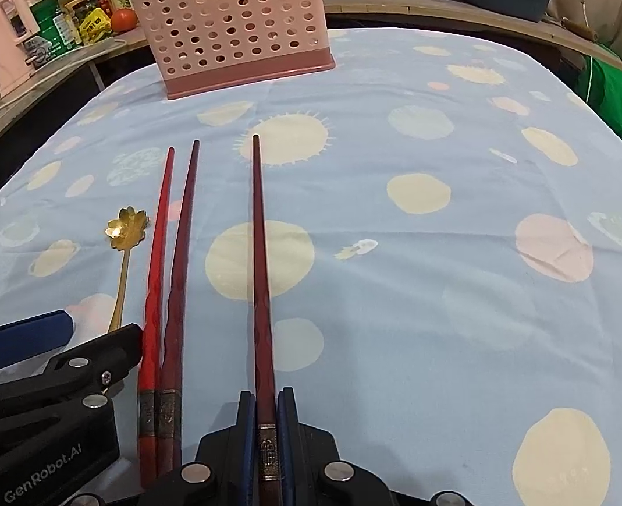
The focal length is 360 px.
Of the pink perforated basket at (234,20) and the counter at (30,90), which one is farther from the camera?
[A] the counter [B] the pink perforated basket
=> A
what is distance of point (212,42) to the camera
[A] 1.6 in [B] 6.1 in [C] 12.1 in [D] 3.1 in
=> C
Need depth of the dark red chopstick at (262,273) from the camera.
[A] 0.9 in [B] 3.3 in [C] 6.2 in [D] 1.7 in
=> C
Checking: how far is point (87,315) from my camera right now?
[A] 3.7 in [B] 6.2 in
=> B
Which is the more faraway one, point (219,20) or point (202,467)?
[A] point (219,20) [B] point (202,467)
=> A
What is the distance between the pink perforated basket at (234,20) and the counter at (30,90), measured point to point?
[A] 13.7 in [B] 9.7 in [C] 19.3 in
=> A
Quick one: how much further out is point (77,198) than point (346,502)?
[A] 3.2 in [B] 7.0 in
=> B
